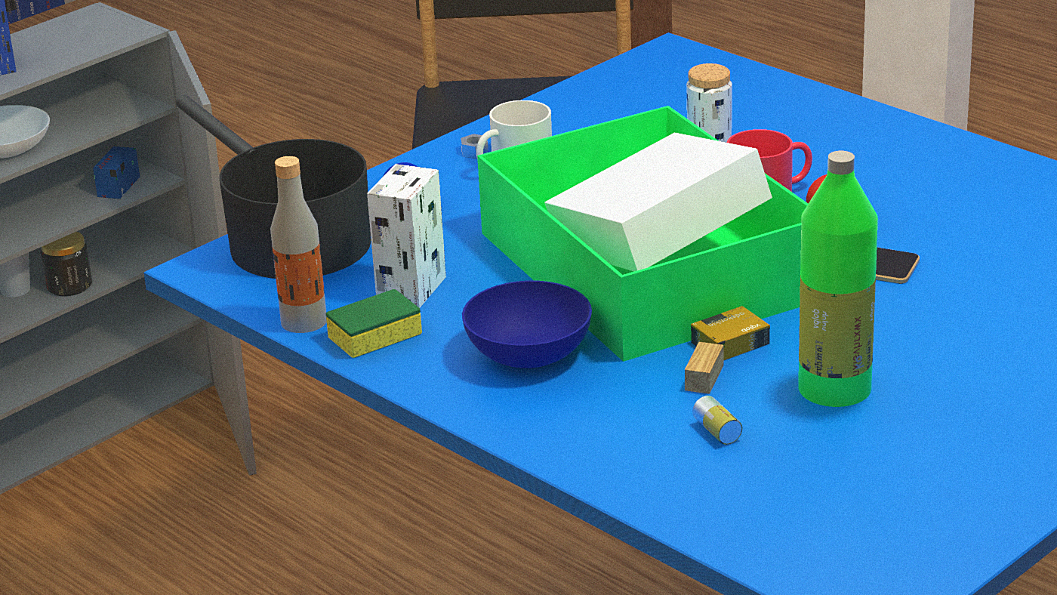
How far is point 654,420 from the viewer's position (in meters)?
2.68

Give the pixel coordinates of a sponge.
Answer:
(374, 323)

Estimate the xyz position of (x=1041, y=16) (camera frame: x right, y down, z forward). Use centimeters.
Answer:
(131.6, -72.0, 576.4)

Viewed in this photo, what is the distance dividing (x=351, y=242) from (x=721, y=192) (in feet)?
1.69

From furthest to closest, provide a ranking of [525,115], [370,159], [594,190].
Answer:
[370,159], [525,115], [594,190]

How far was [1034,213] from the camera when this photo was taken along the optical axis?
309.2cm

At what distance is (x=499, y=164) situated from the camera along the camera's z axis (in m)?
3.07

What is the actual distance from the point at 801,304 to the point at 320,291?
632 mm

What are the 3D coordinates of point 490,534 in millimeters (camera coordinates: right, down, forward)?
(-66, 410, 3888)

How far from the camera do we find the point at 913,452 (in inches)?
102.08

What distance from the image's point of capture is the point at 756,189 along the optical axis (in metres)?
2.89

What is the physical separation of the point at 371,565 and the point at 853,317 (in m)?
1.43

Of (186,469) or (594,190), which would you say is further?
(186,469)

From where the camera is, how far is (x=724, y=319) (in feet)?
9.26

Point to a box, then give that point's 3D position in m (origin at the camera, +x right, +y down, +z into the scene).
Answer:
(732, 331), at (0.254, 0.043, 2.792)

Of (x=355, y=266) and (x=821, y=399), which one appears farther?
(x=355, y=266)

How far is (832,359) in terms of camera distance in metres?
2.65

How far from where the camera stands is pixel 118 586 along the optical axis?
380.3cm

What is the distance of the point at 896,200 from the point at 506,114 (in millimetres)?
580
